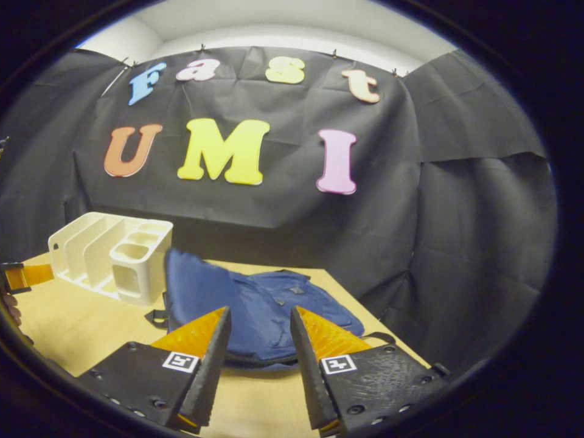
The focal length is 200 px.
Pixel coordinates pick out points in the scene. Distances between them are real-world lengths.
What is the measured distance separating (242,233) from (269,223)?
0.116 meters

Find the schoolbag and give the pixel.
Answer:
[264, 311]

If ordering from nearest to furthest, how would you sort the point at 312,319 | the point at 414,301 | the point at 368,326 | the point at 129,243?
1. the point at 312,319
2. the point at 129,243
3. the point at 368,326
4. the point at 414,301

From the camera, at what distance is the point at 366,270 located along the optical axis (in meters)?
0.860

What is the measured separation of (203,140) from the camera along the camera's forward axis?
736 millimetres

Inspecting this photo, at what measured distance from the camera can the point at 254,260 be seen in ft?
2.602

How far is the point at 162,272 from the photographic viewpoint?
442 millimetres

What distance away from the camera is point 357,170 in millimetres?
829

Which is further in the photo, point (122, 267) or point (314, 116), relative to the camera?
point (314, 116)

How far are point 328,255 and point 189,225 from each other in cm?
59.6

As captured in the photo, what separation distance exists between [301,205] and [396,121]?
2.522ft

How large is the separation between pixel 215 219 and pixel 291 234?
0.313 meters

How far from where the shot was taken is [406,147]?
86.7cm

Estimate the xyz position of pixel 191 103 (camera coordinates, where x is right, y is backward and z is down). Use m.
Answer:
(-0.445, -0.721, -0.650)

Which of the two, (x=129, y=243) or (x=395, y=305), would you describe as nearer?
(x=129, y=243)

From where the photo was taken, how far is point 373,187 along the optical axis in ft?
2.769

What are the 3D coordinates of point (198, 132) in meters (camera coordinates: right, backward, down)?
(-0.388, -0.731, -0.444)

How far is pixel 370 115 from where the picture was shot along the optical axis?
838 mm
